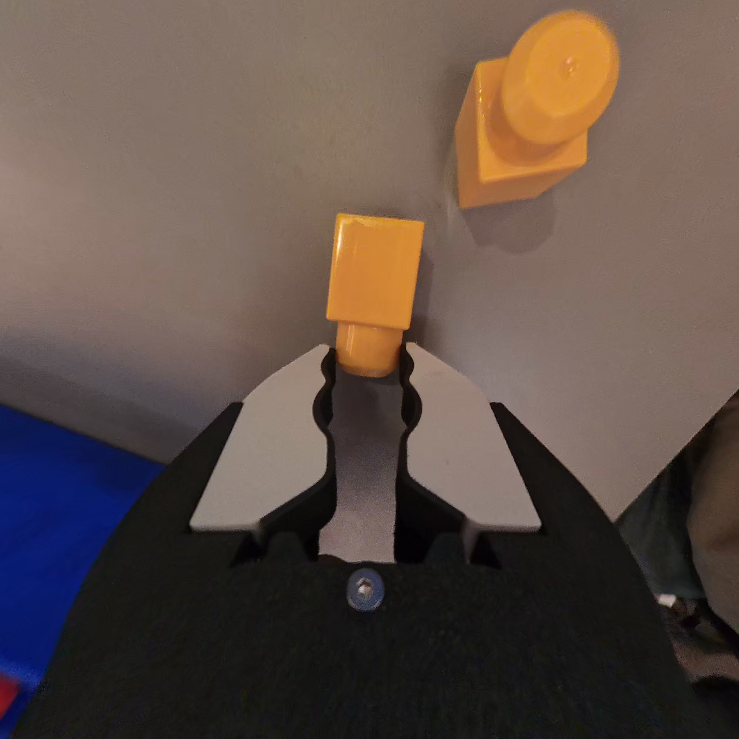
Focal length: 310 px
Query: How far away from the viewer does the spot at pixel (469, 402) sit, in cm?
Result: 9.4 cm
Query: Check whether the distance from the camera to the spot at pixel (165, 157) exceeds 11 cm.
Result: yes
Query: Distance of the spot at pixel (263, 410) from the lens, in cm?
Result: 9.1 cm
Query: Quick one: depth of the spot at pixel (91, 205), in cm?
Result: 15.1 cm
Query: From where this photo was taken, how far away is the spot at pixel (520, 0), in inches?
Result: 4.5 in
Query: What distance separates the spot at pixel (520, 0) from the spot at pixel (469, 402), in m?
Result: 0.148 m
